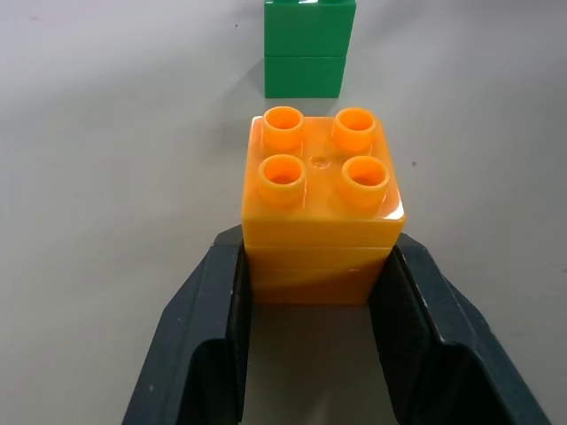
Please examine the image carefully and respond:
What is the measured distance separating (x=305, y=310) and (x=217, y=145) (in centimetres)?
7.5

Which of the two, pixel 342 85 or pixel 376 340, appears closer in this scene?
pixel 376 340

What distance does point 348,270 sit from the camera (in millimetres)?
81

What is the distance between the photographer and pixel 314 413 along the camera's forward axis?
0.251 ft

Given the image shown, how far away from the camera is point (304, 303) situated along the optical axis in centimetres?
8.5

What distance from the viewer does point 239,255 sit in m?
0.08

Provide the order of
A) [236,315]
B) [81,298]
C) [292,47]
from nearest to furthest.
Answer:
1. [236,315]
2. [81,298]
3. [292,47]

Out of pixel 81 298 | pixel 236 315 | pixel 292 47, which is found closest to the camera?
pixel 236 315

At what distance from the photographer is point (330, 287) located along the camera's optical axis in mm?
86

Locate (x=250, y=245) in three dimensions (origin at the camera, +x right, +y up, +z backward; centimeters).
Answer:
(-0.7, -0.7, -7.6)

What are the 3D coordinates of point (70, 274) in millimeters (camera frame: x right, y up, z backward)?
(-62, -17, -100)

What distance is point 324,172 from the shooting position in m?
0.08

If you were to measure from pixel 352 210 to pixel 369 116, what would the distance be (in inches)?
1.04

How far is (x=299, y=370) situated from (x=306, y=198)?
0.04 meters

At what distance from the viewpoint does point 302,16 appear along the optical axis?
125 millimetres

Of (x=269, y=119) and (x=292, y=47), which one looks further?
(x=292, y=47)

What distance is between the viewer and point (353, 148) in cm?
7.9

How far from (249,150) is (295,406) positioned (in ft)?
0.20

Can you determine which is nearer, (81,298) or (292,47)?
(81,298)

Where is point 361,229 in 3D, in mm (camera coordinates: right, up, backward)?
(16, -3, -70)

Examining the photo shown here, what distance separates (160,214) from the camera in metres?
0.11

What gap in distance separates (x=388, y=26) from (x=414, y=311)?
0.536 feet

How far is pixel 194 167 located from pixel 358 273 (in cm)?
7.2
